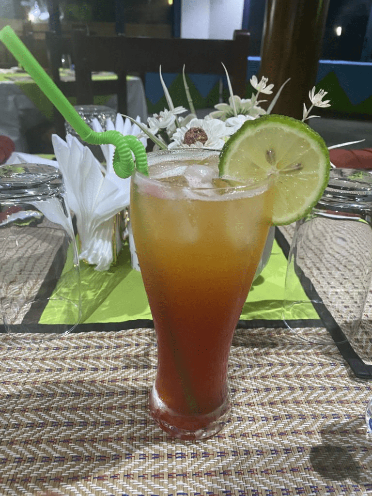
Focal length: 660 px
[request] What is the distance between the camera and the spot at pixel (219, 311)? Round it.
[reply] Somewhere near 36 cm.
[request] camera distance: the green lime slice at (279, 162) less than the spot at pixel (140, 303)? (Y/N)
[reply] Y
[request] what is distance between the tall drinking glass at (195, 280) and the spot at pixel (61, 405)
Round it.
[reply] Best guess: 11 cm.
[request] Estimate the true distance between the green lime slice at (279, 162) and the spot at pixel (98, 386). Round it.
[reply] Around 17 cm.
[request] depth from camera for the tall drinking glass at (195, 280)
Round it.
[reply] 35 cm, roughly.
[request] How far away from the viewer does the spot at pixel (98, 386) sit? Round it.
[reply] Roughly 39 cm.
